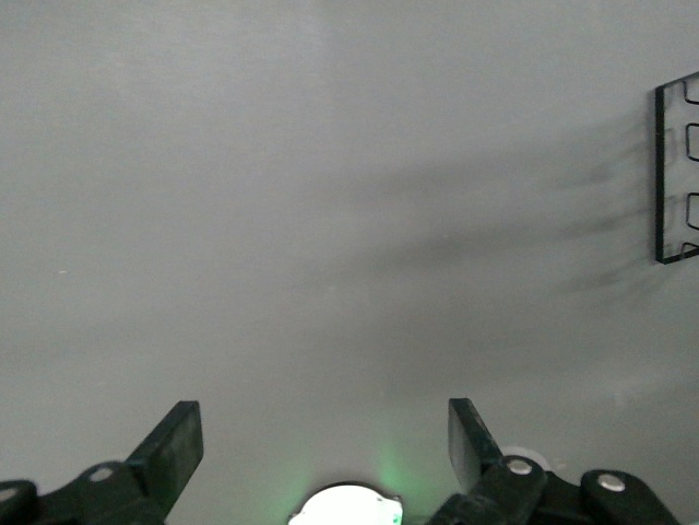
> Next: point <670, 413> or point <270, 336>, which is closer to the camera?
Point <270, 336>
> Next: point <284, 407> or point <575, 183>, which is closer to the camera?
Point <575, 183>
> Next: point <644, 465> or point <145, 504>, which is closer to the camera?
Point <145, 504>
